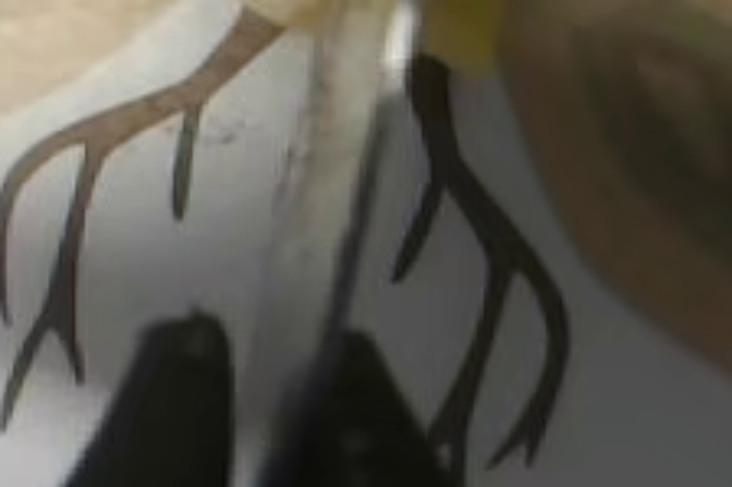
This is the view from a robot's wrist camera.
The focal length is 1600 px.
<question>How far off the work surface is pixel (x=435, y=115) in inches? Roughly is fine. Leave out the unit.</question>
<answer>0</answer>
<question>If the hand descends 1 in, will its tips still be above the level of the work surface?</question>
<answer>yes</answer>
